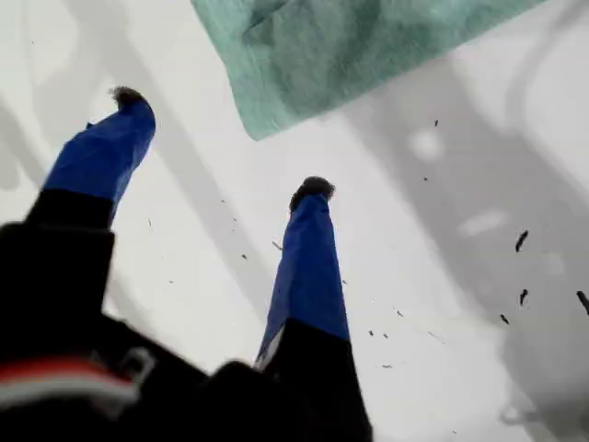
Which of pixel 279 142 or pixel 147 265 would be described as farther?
pixel 147 265

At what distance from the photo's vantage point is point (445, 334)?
0.245m

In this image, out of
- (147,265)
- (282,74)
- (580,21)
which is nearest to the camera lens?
(580,21)

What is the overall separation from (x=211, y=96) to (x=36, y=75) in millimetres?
138

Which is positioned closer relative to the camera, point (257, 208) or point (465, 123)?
point (465, 123)

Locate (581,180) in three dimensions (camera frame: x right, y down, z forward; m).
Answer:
(0.113, -0.016, 0.178)

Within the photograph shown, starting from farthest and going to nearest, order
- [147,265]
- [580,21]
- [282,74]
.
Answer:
[147,265]
[282,74]
[580,21]

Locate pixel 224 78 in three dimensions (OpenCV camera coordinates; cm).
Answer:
(-3.4, -7.3, 23.2)

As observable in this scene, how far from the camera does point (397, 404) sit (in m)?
0.290

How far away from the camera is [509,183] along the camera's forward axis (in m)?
0.191

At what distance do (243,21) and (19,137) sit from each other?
22.0 cm

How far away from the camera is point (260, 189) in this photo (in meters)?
0.257

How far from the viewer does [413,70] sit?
18.7cm

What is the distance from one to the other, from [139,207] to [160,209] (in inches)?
0.76

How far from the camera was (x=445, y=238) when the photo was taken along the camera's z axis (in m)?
0.217

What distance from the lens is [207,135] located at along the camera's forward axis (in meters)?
0.255

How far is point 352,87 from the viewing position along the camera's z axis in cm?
20.2

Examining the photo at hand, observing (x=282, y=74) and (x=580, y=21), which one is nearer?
(x=580, y=21)

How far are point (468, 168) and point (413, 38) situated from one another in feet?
0.195

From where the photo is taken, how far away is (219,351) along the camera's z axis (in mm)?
355

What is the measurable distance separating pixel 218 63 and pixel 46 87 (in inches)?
5.55

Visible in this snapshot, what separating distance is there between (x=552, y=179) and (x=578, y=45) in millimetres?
51

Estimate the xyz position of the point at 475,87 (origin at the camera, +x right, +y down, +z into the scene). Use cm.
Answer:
(7.3, -5.3, 18.0)
